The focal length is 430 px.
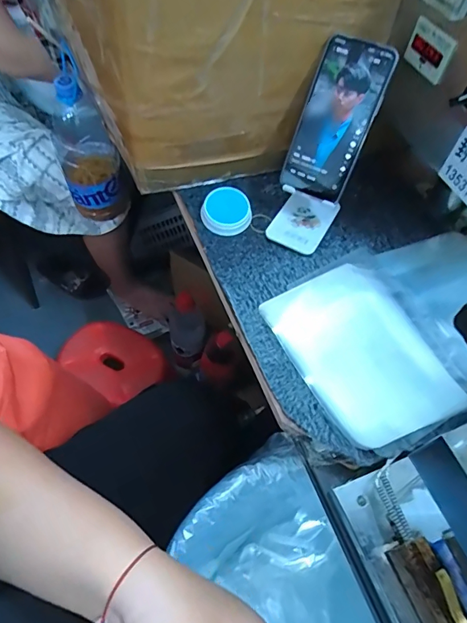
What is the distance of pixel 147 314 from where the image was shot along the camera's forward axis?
3.946 ft

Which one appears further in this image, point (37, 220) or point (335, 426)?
point (37, 220)

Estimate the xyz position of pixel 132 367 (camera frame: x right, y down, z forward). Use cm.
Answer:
(-24.8, 13.8, 104.4)

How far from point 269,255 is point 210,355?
463 millimetres

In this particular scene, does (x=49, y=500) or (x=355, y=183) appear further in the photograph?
(x=355, y=183)

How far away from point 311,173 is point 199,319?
1.835 feet

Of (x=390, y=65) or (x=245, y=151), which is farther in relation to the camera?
(x=245, y=151)

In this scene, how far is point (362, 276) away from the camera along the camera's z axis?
1.642ft

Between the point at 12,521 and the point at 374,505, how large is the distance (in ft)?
0.949

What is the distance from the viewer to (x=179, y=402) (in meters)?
0.566

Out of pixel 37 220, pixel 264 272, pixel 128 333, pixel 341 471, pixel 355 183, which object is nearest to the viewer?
pixel 341 471

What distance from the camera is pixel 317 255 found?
1.723ft

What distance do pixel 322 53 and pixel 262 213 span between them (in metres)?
0.190

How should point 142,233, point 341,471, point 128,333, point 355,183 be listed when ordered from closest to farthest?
point 341,471 < point 355,183 < point 128,333 < point 142,233

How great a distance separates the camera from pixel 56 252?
1283mm

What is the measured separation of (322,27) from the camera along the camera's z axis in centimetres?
45.1

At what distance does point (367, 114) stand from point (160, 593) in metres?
0.472

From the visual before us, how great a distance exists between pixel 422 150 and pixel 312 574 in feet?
2.071

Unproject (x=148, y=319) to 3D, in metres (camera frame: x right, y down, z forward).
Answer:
(-0.240, 0.023, 1.198)

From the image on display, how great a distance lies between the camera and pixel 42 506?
12.06 inches

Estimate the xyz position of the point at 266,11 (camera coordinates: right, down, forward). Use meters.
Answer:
(0.033, -0.294, 0.417)

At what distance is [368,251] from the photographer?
0.538 metres

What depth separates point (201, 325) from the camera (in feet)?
3.324
